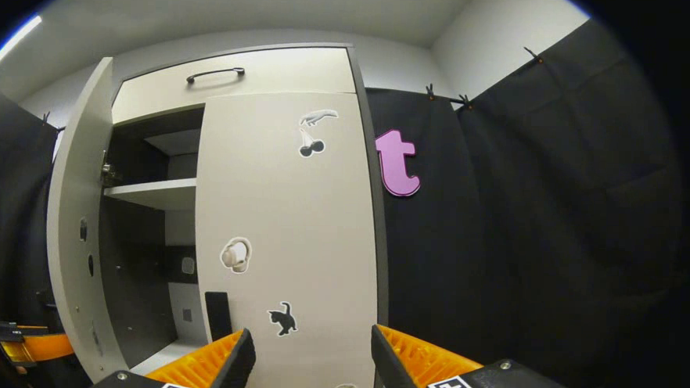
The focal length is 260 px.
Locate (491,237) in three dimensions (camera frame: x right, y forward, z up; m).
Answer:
(0.640, 0.929, -0.192)

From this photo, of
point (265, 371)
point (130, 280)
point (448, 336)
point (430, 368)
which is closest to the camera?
point (430, 368)

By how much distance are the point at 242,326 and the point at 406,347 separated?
30.3cm

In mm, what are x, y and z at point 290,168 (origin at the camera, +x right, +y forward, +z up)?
(-84, 384, 46)

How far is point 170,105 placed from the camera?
39.5 centimetres

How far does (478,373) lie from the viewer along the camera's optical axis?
2.47 inches

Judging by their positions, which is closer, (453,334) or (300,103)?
(300,103)

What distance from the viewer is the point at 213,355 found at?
91 mm

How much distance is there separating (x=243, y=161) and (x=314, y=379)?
434mm

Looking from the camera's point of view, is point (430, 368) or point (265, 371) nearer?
point (430, 368)

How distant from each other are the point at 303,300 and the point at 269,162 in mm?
249

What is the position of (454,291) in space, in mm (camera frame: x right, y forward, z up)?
(456, 871, -427)

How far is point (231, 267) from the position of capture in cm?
32.4

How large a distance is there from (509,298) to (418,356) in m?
0.992

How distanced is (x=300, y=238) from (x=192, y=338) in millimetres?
596

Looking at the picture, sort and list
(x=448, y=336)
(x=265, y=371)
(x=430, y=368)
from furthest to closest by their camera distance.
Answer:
(x=448, y=336) > (x=265, y=371) > (x=430, y=368)

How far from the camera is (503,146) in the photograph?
3.057 feet

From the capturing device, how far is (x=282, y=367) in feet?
0.983

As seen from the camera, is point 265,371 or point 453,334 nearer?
point 265,371

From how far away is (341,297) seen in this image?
0.349 m

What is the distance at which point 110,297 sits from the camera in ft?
0.946

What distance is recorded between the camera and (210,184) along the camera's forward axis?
13.79 inches

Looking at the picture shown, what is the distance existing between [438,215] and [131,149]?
1.067m
